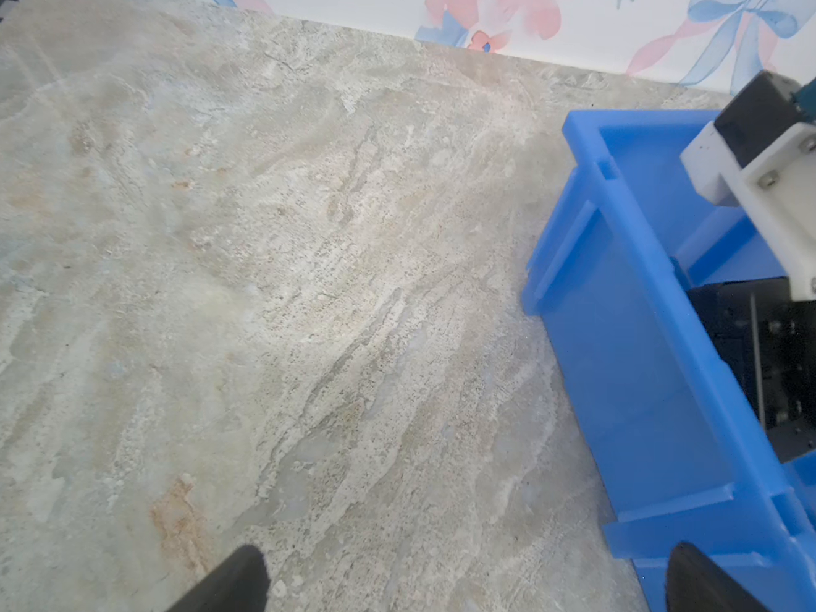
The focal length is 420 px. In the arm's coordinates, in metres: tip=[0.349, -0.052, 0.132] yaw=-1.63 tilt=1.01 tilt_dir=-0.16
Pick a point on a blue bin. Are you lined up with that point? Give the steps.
Blue bin: pixel (803, 528)
Where the gripper would land, going straight down: (420, 579)
Gap right in the image ≈ 0.104 m
Gap up in the image ≈ 0.010 m
Image right, in the arm's axes = (cos(yaw), sin(yaw)) = (cos(-1.63), sin(-1.63)) = (-0.059, -0.998)
Image up, in the arm's axes = (-sin(yaw), cos(yaw)) = (0.998, -0.059)
Move = gap right × image right + gap up × image up = 0.104 × (-0.059, -0.998) + 0.010 × (0.998, -0.059) = (0.004, -0.104) m
Target = tip + move = (0.349, -0.052) + (0.004, -0.104) = (0.353, -0.156) m
Distance to move = √(0.004² + (-0.104)²) = 0.104 m
Lined up (within 0.02 m)? 0.104 ≥ 0.02, so no
